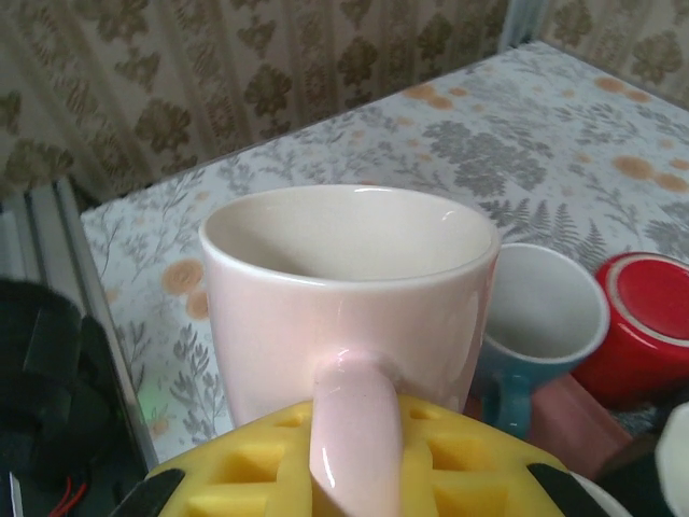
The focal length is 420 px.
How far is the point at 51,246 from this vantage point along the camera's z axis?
1.375 feet

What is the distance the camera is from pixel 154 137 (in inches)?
20.26

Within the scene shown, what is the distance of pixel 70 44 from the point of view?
0.41m

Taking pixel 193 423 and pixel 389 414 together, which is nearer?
pixel 389 414

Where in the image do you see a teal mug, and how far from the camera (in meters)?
(538, 312), 0.273 meters

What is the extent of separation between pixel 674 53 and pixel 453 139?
1.117 ft

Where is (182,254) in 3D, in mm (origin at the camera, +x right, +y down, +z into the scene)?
(-160, -3, 407)

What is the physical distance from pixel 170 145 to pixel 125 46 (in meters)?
0.13

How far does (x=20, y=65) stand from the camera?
0.40 metres

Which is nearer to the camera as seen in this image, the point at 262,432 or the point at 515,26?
the point at 262,432

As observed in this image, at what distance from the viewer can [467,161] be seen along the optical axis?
0.48 meters

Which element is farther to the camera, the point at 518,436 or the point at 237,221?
the point at 518,436

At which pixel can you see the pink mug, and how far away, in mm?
[345, 302], 80 mm

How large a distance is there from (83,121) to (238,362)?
0.48 m

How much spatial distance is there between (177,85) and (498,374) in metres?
0.47

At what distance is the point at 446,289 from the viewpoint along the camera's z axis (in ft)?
0.28

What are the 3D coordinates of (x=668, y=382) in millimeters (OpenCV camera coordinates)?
(202, 79, 262)

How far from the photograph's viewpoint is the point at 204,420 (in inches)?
12.09

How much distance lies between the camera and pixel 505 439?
0.07m
